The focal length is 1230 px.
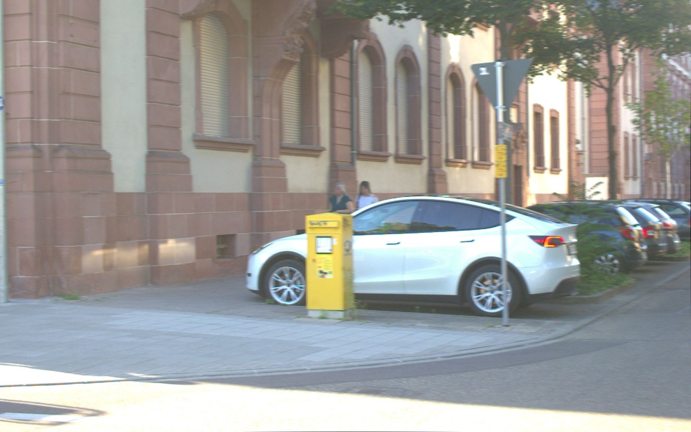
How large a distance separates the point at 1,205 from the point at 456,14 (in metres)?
8.23

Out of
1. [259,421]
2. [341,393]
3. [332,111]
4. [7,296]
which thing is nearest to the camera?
[259,421]

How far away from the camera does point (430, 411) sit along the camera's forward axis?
8.84m

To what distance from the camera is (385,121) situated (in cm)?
3000

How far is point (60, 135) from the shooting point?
17.2 meters

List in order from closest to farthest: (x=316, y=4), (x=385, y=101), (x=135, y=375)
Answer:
1. (x=135, y=375)
2. (x=316, y=4)
3. (x=385, y=101)

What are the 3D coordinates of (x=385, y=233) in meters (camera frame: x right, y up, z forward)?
(0.58, -0.30, 16.81)

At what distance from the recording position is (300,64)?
23.8m

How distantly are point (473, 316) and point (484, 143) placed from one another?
21843 millimetres

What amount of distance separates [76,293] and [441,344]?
627cm

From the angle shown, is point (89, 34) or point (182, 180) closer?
point (89, 34)

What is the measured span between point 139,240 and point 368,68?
36.1 feet

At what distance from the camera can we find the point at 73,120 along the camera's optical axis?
17326mm

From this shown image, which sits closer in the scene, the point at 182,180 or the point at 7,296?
the point at 7,296

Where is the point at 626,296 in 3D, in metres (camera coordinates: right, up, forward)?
(4.48, -1.34, 19.48)

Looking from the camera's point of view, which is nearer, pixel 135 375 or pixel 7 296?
pixel 135 375

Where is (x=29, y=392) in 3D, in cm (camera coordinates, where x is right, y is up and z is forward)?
(-254, -145, 999)

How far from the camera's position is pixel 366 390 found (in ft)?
32.5

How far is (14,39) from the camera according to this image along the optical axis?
1718 centimetres

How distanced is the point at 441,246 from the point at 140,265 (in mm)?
5201

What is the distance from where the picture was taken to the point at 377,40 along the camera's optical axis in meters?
29.0

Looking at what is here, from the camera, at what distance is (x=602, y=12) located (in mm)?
31927

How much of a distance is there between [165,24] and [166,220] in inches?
123
